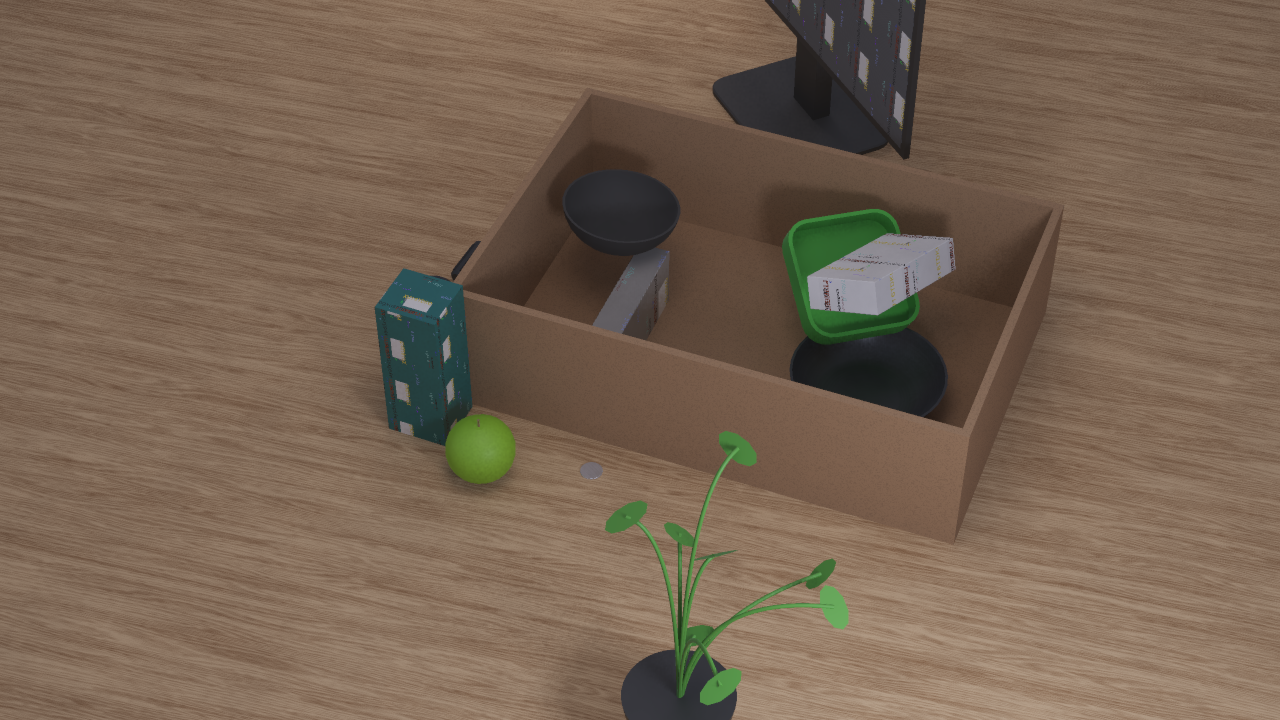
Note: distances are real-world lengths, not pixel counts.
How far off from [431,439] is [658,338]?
309 millimetres

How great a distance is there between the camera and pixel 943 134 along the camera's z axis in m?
2.901

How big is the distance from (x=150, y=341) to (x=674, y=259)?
645 mm

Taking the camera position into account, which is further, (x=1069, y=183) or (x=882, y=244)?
(x=1069, y=183)

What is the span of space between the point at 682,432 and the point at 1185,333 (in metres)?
0.646

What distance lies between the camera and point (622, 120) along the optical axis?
269.8 centimetres

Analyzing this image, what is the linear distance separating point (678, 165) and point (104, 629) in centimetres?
90.1

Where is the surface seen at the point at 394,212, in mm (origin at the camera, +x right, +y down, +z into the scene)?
(-313, -188, 2791)

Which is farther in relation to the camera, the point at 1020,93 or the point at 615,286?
the point at 1020,93

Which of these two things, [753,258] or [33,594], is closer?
[33,594]

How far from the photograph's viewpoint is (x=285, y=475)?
2467 millimetres

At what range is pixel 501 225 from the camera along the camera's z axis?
2.513m

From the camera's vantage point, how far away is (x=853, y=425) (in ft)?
7.630

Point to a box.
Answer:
[424,355]

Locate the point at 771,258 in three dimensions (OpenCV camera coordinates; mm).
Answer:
(163, -126, 2722)

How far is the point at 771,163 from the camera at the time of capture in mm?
2652

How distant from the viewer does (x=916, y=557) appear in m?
2.378

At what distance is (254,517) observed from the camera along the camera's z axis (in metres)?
2.422
